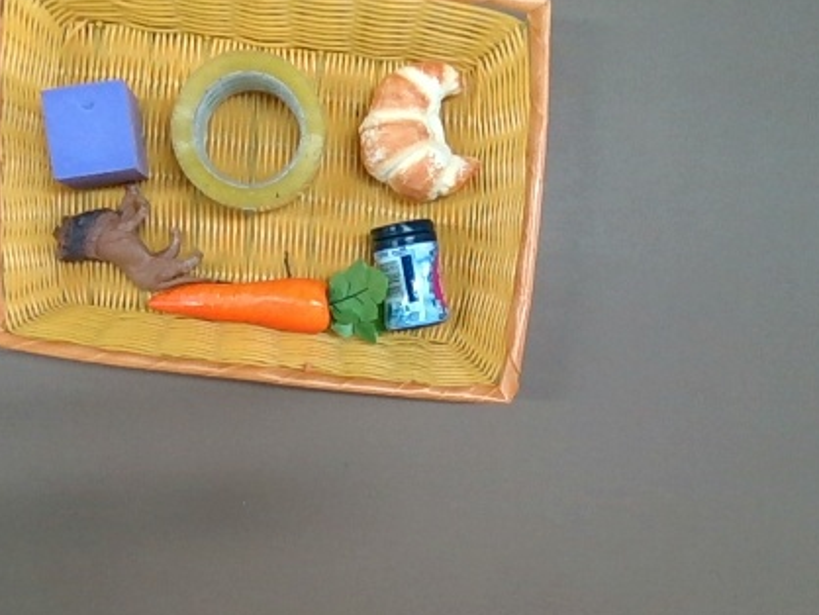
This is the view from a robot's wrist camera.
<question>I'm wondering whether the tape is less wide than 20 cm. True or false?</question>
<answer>true</answer>
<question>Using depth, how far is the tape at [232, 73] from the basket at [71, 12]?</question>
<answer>approx. 13.3 cm</answer>
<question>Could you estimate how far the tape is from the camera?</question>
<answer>approx. 55.2 cm</answer>
